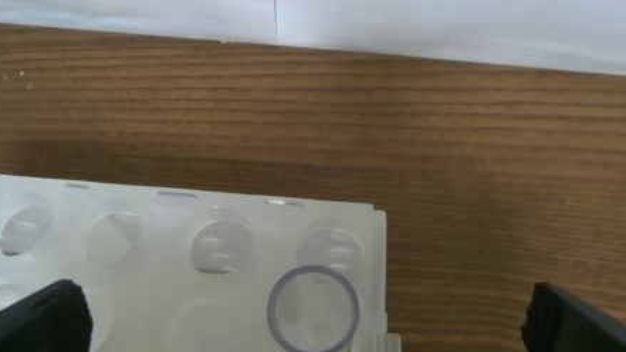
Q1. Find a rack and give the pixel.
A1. (161, 321)

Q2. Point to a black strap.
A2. Black strap not visible

